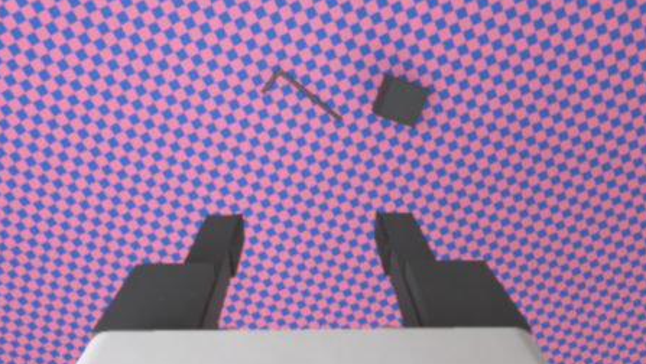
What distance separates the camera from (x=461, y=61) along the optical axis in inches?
18.05

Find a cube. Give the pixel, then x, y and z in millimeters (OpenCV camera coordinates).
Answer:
[399,100], at (69, -74, 428)

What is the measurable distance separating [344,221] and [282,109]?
0.136m

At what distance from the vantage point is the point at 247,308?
0.525m

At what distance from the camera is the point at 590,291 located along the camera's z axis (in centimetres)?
54.5

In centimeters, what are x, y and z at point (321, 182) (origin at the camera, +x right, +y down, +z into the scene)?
(-0.2, 0.1, 48.6)

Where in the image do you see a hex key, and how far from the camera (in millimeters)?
(301, 88), 452 millimeters

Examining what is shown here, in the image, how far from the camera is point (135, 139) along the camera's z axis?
0.460 m

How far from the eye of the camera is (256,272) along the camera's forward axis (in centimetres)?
51.2

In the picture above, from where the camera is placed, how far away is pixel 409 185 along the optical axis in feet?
1.617

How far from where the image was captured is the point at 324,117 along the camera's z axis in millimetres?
466

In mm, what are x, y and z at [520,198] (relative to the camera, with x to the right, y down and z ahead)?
(209, 18, 505)

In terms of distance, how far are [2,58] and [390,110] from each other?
365 millimetres

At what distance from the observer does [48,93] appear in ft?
1.451
